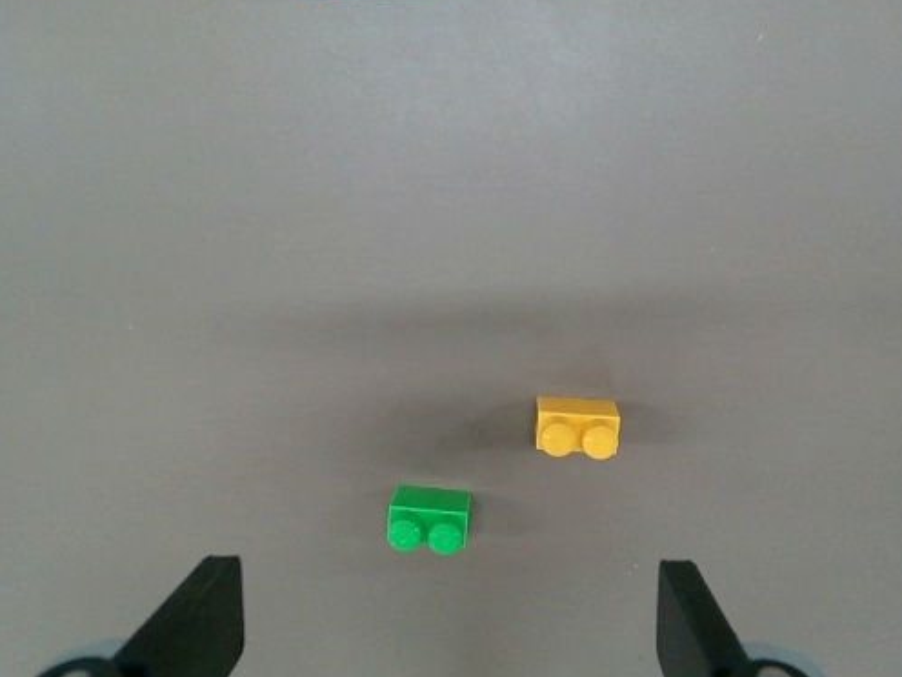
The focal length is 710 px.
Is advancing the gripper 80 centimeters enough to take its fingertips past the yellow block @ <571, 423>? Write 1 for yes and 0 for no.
1
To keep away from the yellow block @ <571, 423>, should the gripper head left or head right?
Left
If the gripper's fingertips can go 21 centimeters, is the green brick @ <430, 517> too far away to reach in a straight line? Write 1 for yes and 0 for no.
1
